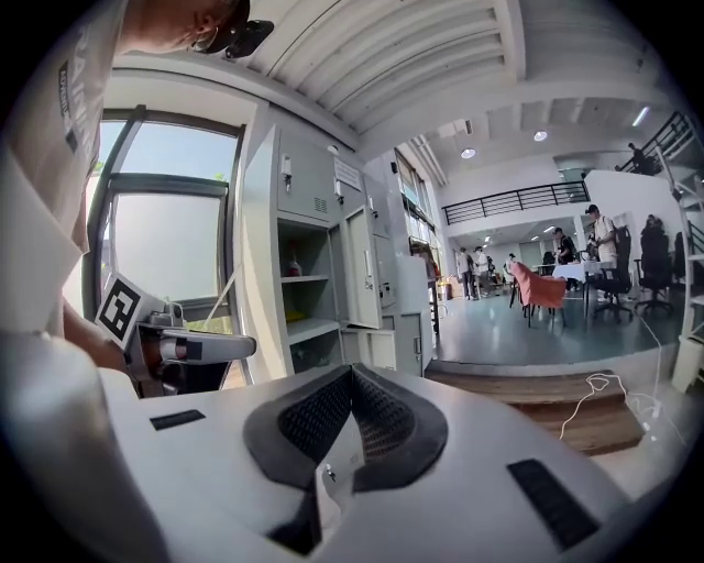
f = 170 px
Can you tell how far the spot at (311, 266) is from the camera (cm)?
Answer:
85.0
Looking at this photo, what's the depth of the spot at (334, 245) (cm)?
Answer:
71.5
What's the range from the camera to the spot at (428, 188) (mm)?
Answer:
5022
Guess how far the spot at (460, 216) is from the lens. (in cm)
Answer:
503.0
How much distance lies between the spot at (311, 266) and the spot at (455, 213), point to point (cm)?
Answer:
618.4
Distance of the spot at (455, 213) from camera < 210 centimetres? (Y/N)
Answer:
N
